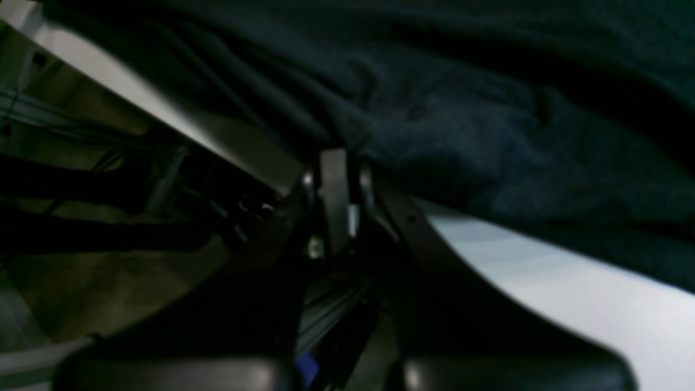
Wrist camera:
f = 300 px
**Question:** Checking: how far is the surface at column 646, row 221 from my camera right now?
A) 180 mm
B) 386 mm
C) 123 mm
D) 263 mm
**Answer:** C

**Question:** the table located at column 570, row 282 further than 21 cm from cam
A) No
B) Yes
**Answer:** A

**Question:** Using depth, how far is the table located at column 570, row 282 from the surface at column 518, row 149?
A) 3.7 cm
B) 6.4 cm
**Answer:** B

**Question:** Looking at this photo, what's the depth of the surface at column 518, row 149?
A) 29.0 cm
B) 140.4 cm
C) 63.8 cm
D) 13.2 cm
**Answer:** D

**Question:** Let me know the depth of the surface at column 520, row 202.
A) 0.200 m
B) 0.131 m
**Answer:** B

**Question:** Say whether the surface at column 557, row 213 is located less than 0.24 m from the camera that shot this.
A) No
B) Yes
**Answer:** B

